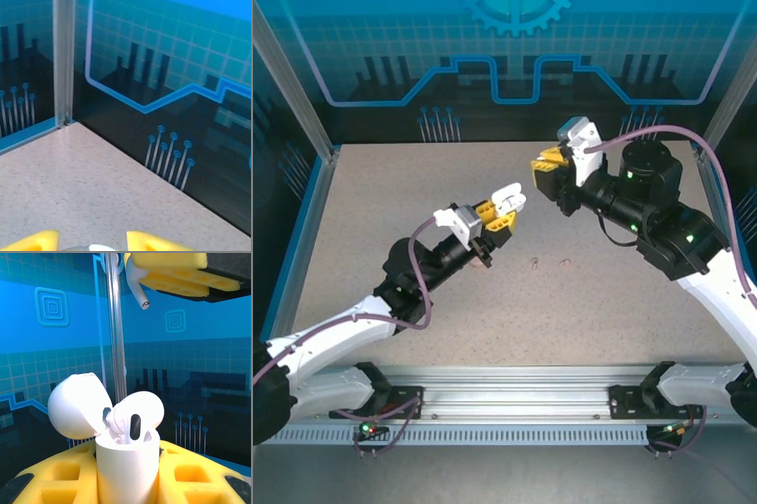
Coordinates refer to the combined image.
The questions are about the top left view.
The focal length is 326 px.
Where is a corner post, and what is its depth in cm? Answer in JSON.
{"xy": [63, 24], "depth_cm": 85.8}
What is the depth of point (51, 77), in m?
0.941
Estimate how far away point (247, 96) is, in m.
0.580
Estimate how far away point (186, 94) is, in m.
0.675
